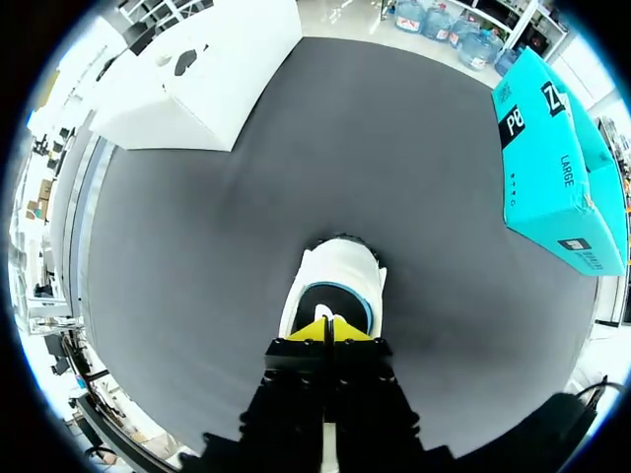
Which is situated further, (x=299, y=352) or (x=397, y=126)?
(x=397, y=126)

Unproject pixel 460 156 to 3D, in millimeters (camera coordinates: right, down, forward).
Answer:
(180, -119, 226)

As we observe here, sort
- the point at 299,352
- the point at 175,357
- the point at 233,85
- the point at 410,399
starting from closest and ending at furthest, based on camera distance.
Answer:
the point at 299,352
the point at 233,85
the point at 410,399
the point at 175,357

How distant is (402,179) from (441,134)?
4.00 inches

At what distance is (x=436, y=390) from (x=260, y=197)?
0.351 m

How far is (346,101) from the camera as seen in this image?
0.241m

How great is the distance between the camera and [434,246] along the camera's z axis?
0.221m

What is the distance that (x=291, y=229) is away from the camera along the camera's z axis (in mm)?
232

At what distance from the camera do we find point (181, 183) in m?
0.249

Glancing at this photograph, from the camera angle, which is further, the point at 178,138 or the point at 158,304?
the point at 158,304

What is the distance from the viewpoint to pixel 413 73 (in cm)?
24.0

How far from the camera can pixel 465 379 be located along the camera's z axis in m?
0.204

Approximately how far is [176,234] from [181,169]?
10.3 centimetres

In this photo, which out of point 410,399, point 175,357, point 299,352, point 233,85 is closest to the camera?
point 299,352

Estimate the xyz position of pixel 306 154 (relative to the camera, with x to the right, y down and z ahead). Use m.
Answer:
(-0.030, -0.109, 0.238)

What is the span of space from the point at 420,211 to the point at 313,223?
126mm

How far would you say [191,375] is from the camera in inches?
8.91

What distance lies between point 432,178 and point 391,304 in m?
0.159

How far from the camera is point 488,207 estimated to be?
0.220m

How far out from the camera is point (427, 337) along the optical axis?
0.214 meters

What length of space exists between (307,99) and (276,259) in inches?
8.98

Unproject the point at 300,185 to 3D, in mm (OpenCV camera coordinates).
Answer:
(-35, -67, 236)

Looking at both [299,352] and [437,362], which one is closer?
[299,352]
